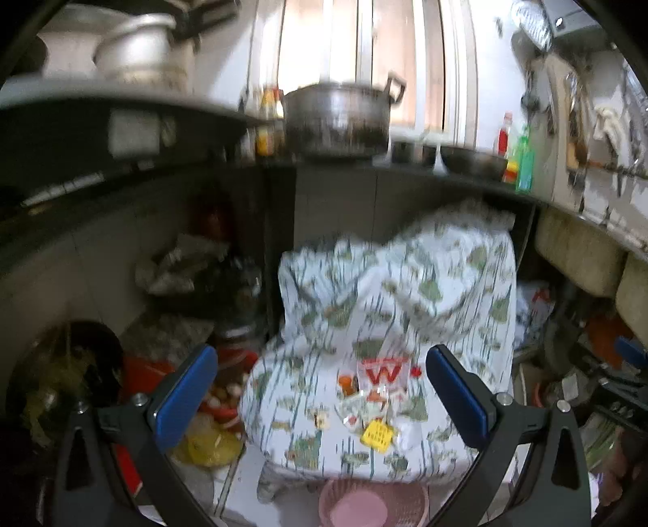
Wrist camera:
distance from camera to the patterned cloth near column 405, row 292? Reply in plain English. -> The depth of the patterned cloth near column 405, row 292 is 47.5 centimetres.
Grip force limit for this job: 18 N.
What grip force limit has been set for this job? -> 18 N
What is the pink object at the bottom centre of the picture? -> A pink plastic basket
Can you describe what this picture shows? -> A robot gripper's two jaws with blue pads reach into a cluttered kitchen corner, where a patterned cloth with small packets on it lies below a counter holding pots and bottles.
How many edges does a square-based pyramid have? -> Eight edges
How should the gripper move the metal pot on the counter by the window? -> Grip it firmly by its handle and keep it level in case there is something inside.
Out of the surface at column 331, row 177 and the point near column 381, row 375, which is closer in? Reply in plain English. -> Of the point near column 381, row 375 and the surface at column 331, row 177, the one nearer the lens is the point near column 381, row 375.
At what distance from the camera does the surface at column 370, row 277 appear? Reply in plain English. -> The camera sees the surface at column 370, row 277 at a depth of 46.8 centimetres.
